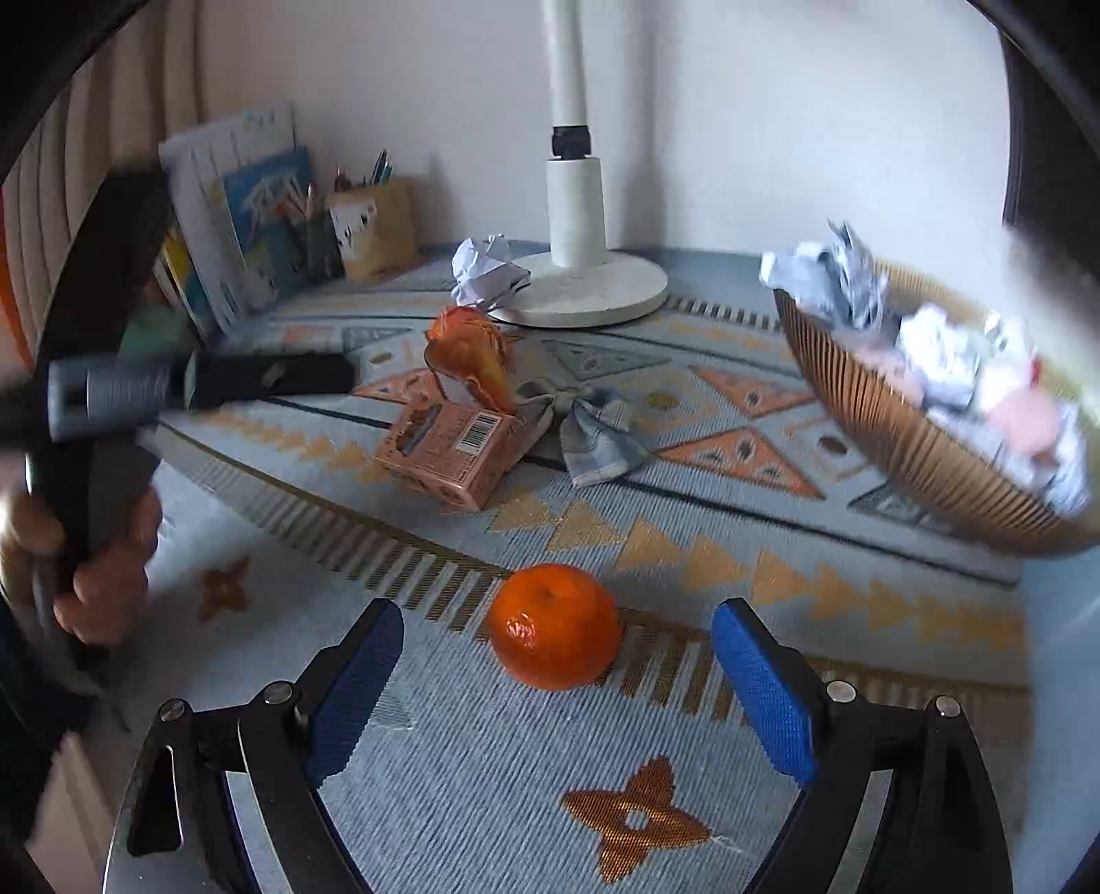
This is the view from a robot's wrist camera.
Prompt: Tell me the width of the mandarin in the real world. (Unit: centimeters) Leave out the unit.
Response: 3.9

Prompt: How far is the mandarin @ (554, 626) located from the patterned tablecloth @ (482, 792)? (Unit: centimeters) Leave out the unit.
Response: 6.0

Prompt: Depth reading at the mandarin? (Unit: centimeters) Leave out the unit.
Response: 11.2

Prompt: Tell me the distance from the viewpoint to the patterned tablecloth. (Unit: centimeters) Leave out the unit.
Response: 10.3

